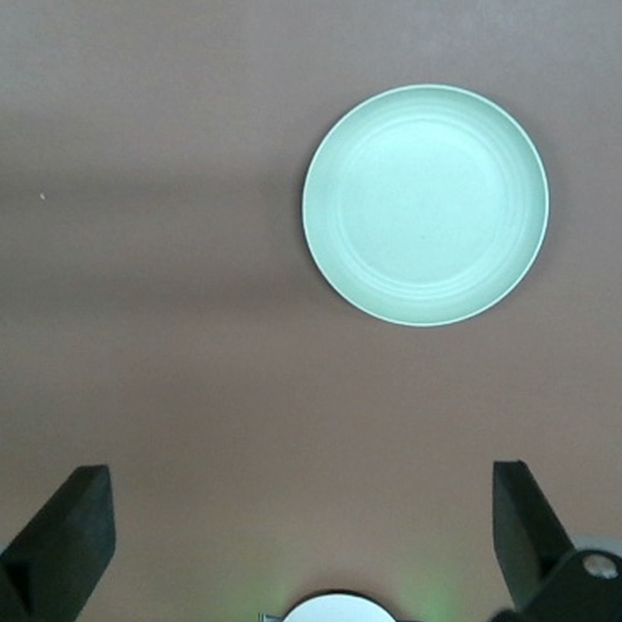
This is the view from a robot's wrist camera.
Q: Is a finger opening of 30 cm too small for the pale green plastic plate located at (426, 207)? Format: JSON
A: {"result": false}
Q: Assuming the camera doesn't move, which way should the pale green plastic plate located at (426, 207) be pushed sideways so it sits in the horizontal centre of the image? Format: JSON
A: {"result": "left"}
